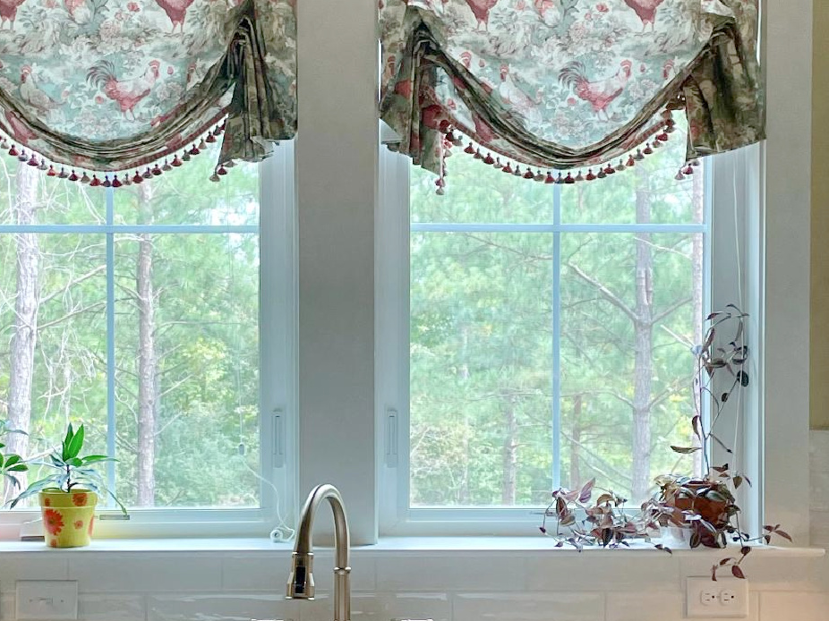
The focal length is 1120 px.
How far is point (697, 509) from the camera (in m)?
2.342
